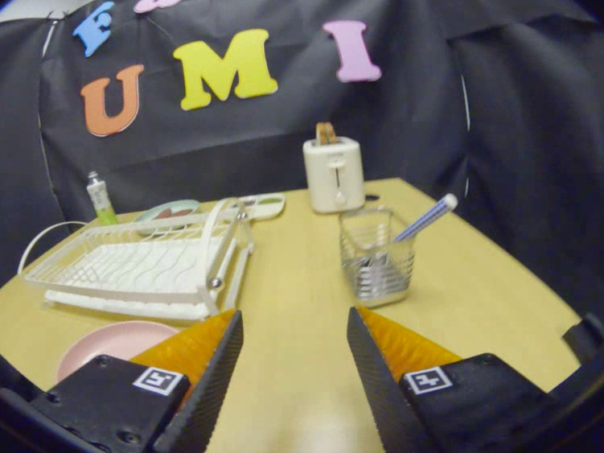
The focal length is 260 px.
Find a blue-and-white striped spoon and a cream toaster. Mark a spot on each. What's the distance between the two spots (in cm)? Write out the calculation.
Blue-and-white striped spoon: pixel (428, 217), depth ≈ 21.7 cm
Cream toaster: pixel (333, 174), depth ≈ 53.3 cm
Offset across the image ≈ 10.6 cm
Depth offset = 53.3 - 21.7 = 31.6 cm
Total distance = √(offset across the image² + depth offset²) = √(10.6² + 31.6²) = 33.3 cm
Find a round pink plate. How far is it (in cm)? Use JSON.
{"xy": [117, 342], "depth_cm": 21.3}
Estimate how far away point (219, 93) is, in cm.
74.8
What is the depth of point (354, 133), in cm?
82.1
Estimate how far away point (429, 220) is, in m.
0.22
